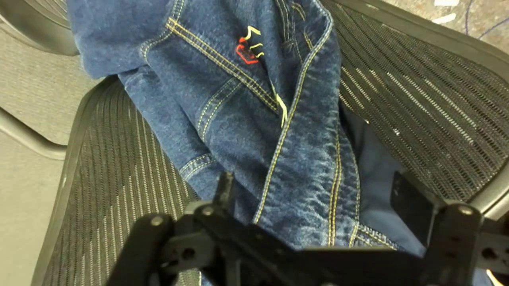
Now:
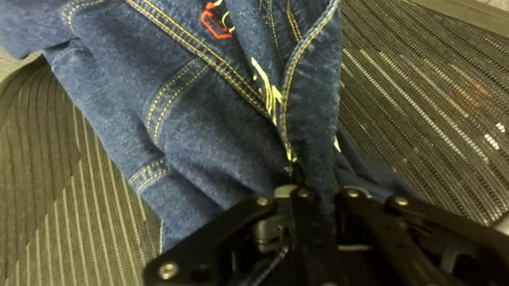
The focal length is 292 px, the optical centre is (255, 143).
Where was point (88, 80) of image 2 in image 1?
[152, 97]
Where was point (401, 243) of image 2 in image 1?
on the gripper
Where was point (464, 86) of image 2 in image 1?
[439, 101]
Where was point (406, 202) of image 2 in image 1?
on the gripper
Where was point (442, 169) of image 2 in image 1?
[417, 167]
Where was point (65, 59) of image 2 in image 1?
[135, 81]
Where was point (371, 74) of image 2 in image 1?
[366, 91]
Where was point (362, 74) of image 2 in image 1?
[359, 91]
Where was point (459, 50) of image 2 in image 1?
[437, 72]
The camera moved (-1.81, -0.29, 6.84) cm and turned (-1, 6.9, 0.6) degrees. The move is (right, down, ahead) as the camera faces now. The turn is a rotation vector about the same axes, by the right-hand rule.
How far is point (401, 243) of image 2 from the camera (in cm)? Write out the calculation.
In image 1: it moves with the camera, so can't triangulate
Depth ≈ 8.8 cm
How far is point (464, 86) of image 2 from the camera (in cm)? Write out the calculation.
In image 1: (439, 101)
Lens distortion: small
Corrected for the turn = (439, 101) rotated by (1, -6.9, -0.6) degrees = (393, 97)
Parallax in x = 393 - 464 = -71 px
Pixels from centre = 393 - 255 = 138 px
Depth = (focal length * move right - pixels from centre * move ahead) / parallax = (292 * (-1.81) - 138 * 6.84) / (-71) = (-528.52 - 943.92) / (-71) = -1472.44 / (-71) = 20.7 cm
